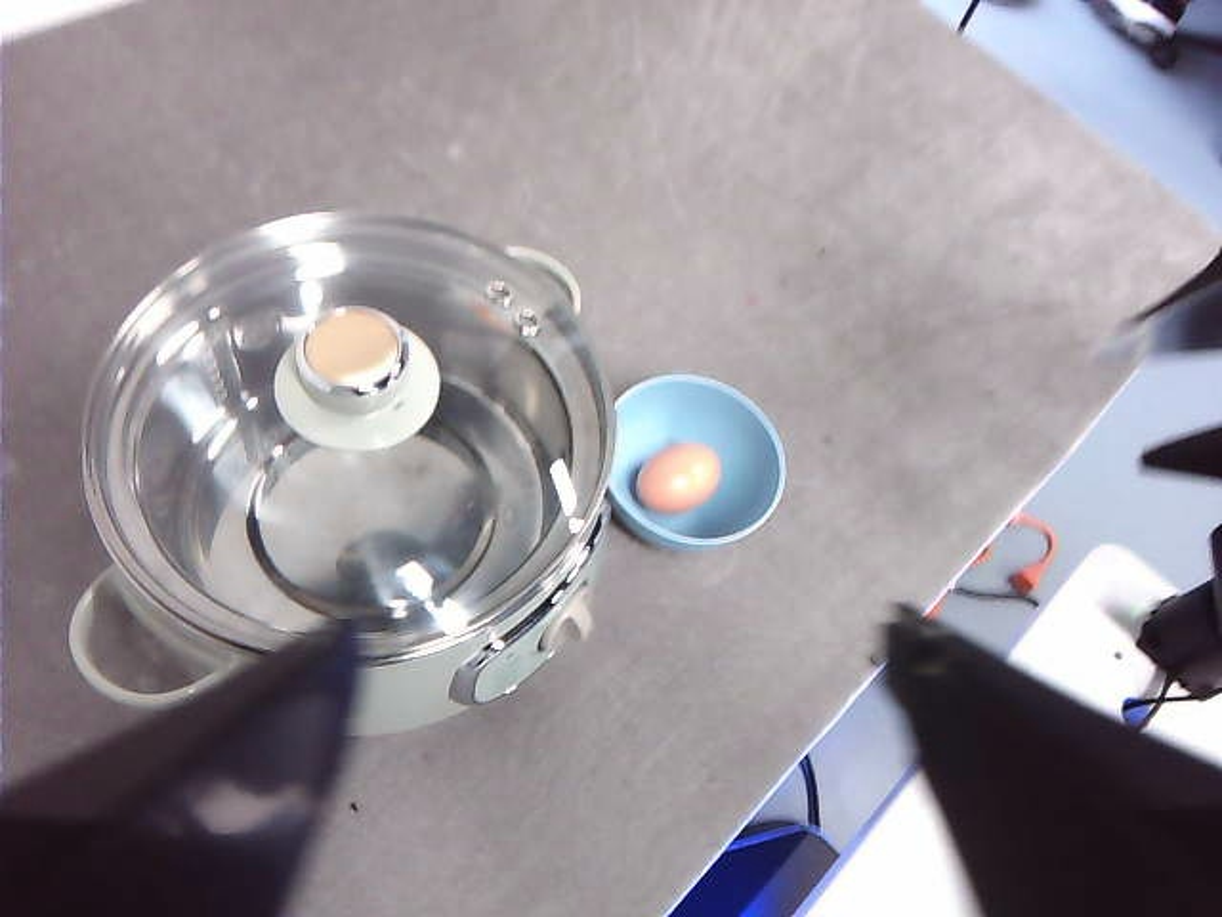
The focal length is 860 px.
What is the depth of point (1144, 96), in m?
2.140
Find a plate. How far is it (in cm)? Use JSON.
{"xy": [736, 430], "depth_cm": 56.4}
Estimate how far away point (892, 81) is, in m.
0.847
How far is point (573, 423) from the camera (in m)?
0.452
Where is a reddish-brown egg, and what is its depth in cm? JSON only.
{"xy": [678, 476], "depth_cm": 53.9}
